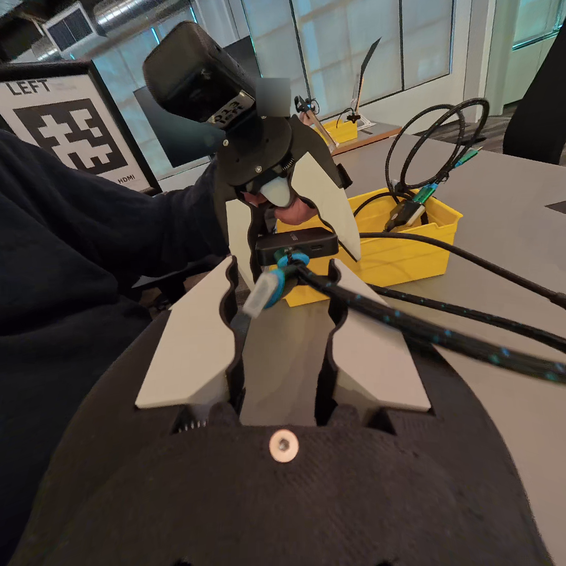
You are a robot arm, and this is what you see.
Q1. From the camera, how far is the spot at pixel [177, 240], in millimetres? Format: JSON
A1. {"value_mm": 411}

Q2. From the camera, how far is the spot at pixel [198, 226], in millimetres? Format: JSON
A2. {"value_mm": 370}

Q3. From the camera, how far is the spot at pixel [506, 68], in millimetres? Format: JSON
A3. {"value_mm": 3477}

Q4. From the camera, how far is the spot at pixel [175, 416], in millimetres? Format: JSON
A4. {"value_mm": 58}

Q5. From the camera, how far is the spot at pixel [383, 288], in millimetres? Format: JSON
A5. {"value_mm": 371}

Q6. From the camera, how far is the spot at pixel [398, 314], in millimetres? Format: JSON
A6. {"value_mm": 84}

